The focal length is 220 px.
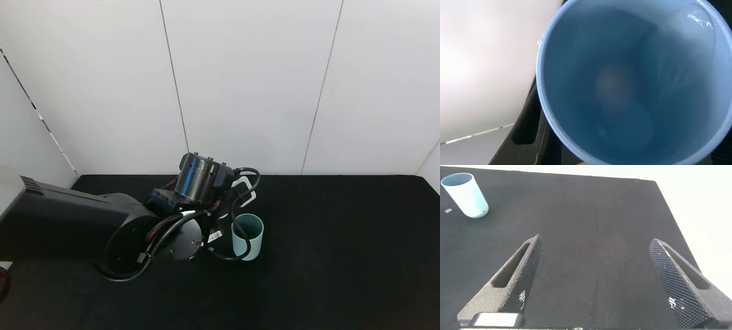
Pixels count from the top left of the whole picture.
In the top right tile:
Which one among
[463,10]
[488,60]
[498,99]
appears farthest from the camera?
[498,99]

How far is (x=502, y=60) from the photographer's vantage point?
0.482 m

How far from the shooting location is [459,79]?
46.6 centimetres

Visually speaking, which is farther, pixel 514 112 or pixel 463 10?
pixel 514 112

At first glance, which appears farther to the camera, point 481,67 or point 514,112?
point 514,112

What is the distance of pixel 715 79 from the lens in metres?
0.083

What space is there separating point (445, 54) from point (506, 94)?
0.173m

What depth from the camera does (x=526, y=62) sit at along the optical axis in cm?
52.0

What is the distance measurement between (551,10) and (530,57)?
0.390 ft

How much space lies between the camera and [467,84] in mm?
484

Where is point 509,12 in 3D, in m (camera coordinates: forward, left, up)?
(0.414, 0.135, 0.126)

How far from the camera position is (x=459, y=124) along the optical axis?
0.555 meters

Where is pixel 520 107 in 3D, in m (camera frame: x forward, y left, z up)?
(0.623, 0.176, -0.066)

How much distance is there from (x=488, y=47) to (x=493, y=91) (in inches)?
5.05

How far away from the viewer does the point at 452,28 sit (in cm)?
38.7

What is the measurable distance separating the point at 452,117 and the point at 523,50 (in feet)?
0.739

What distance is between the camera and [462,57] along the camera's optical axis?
434 mm
